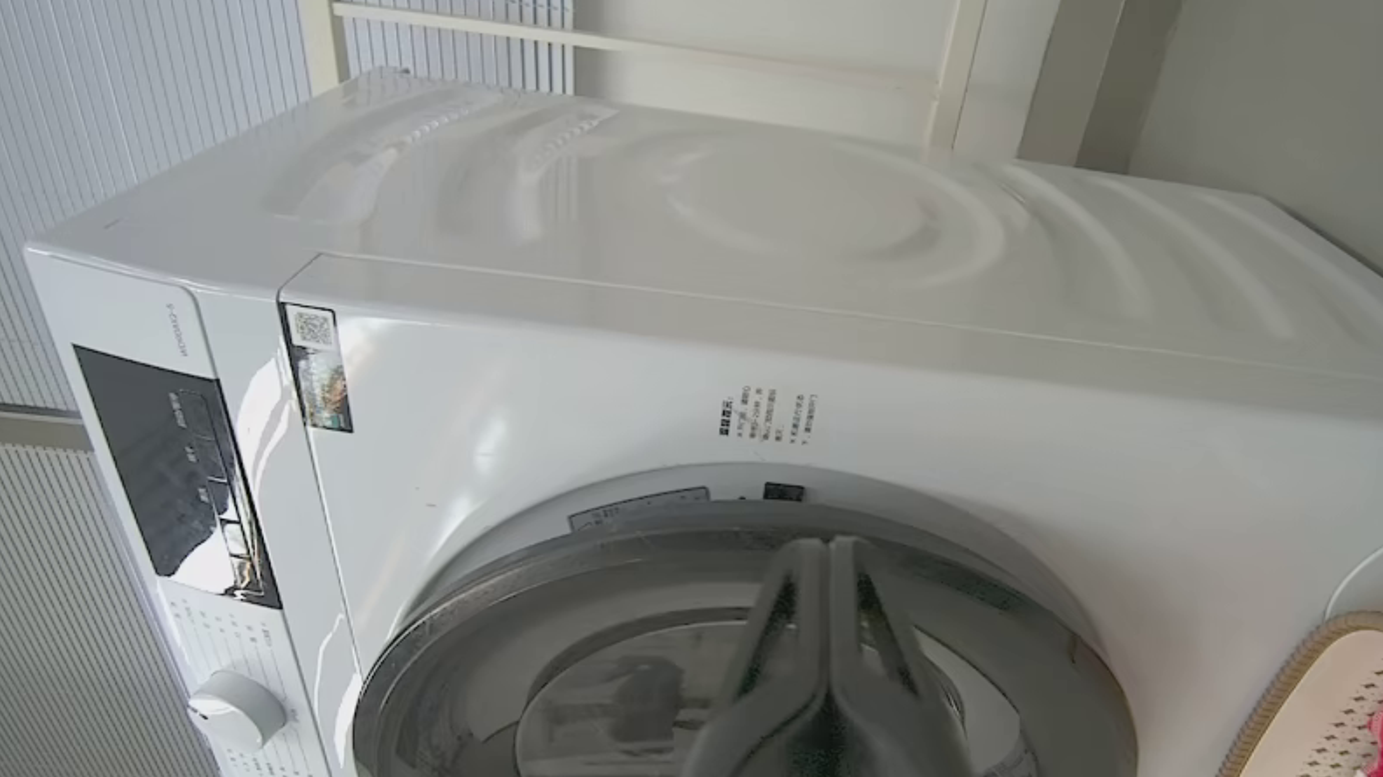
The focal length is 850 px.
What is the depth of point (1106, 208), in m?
0.659
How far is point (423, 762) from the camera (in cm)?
51.0
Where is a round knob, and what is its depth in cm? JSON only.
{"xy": [238, 713], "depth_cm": 54.8}
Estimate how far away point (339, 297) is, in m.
0.401
